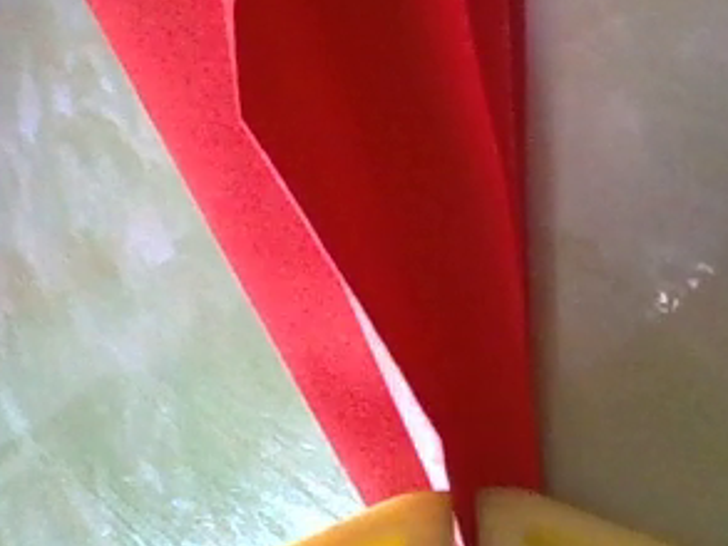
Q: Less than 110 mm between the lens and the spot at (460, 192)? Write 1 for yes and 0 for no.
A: 1
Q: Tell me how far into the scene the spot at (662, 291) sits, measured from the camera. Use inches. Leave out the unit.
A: 2.9
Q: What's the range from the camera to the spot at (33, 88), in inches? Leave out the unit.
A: 6.2
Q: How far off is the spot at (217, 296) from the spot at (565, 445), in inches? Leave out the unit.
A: 2.3
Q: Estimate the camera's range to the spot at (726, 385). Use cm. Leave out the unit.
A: 7.2
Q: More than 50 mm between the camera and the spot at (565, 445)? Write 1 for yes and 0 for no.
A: 1
